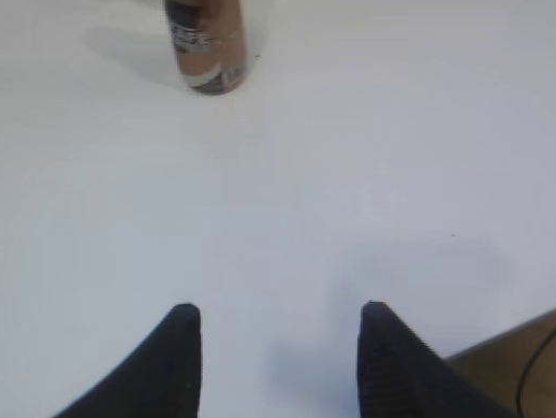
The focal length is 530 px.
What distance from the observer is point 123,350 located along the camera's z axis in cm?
33.3

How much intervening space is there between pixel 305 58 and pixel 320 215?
0.520 ft

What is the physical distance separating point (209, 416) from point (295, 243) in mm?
124

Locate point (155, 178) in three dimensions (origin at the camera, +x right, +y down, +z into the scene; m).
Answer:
(-0.093, -0.023, 0.398)

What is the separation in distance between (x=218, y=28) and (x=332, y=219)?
0.16 m

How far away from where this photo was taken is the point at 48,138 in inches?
16.48

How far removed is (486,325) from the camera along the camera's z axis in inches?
13.39

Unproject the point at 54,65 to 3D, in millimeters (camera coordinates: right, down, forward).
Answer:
(-195, -126, 460)

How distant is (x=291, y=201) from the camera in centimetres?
38.7

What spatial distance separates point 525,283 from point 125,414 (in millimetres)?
335

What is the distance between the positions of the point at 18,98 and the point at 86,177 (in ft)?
0.35

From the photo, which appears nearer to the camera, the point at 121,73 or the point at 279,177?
the point at 279,177

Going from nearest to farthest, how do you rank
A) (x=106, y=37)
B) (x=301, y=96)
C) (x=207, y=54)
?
(x=207, y=54) → (x=301, y=96) → (x=106, y=37)

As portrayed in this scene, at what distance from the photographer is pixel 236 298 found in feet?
1.15

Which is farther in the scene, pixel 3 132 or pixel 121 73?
pixel 121 73

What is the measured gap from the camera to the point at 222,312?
13.58 inches

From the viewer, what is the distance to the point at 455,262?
362mm

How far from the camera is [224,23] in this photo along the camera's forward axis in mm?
383

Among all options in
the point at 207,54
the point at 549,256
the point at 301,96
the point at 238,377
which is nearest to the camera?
the point at 238,377

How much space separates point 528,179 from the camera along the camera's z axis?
1.298 feet

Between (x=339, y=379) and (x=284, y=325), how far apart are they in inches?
1.85

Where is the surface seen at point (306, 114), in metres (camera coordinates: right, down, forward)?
(0.023, -0.077, 0.429)

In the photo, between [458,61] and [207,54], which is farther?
[458,61]
